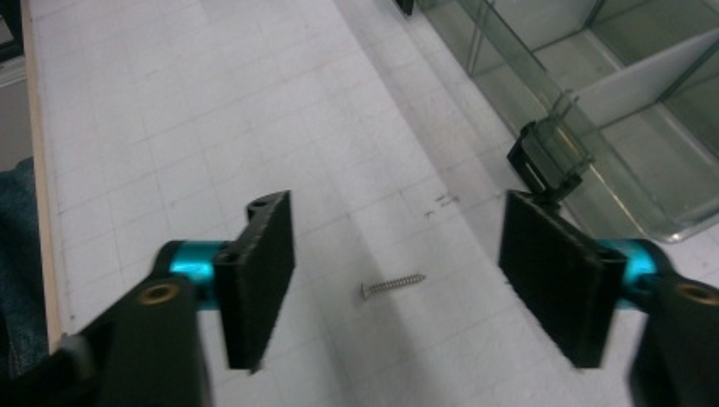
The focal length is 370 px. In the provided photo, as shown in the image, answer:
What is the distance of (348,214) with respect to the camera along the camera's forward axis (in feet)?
0.502

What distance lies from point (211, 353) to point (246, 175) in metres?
0.074

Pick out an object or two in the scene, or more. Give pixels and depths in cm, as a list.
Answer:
- small thin screw (390,285): 14.0 cm

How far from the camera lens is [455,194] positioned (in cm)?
15.2

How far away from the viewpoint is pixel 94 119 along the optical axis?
0.612ft

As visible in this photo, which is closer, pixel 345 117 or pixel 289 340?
pixel 289 340

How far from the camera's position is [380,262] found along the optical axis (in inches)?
5.67

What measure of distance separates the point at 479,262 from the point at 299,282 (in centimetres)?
7.0

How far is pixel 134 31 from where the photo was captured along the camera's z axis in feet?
0.684

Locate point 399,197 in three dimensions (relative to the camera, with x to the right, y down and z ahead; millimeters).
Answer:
(17, -2, 154)

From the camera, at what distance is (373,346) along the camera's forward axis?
0.435 feet

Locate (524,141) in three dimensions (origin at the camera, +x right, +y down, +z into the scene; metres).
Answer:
(0.059, -0.022, 0.131)

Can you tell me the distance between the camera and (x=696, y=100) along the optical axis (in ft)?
0.467

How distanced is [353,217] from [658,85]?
12.8 centimetres

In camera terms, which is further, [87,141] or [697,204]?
[87,141]

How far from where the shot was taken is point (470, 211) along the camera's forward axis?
14.8 cm

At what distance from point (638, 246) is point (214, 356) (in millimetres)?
132

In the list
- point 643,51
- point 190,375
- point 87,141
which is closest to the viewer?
point 190,375
